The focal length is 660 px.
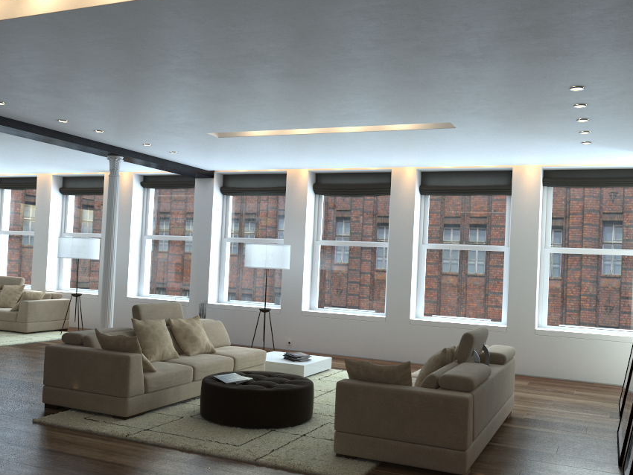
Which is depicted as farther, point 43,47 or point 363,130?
point 363,130

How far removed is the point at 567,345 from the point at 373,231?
3.46 metres

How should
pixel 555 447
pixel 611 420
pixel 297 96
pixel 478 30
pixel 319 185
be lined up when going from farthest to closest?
pixel 319 185
pixel 611 420
pixel 297 96
pixel 555 447
pixel 478 30

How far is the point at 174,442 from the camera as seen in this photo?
5.15 m

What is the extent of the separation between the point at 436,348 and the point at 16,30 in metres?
7.29

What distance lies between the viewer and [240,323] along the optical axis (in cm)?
1134

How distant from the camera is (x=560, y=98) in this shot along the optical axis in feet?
18.8

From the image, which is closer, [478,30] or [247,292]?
[478,30]

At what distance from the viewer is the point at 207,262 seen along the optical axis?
11686 mm

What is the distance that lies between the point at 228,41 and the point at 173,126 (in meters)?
3.28

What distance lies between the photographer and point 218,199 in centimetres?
1187

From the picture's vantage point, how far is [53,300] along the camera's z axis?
11922mm

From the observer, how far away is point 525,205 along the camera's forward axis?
9531mm

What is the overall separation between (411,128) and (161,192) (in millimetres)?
6639

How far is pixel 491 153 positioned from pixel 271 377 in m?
4.24

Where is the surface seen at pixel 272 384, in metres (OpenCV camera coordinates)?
(-0.40, 1.33, 5.96)

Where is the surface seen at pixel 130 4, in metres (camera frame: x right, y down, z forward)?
(-1.13, -1.42, 4.04)

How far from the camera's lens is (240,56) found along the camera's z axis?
16.3 ft

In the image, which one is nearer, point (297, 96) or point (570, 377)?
point (297, 96)

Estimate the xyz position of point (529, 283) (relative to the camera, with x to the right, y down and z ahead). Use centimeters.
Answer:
(306, 66, 944)

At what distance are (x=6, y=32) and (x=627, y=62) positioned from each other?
14.4 feet

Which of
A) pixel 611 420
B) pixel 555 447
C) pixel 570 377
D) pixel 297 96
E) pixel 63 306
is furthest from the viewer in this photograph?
pixel 63 306

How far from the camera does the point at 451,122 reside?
22.5 ft
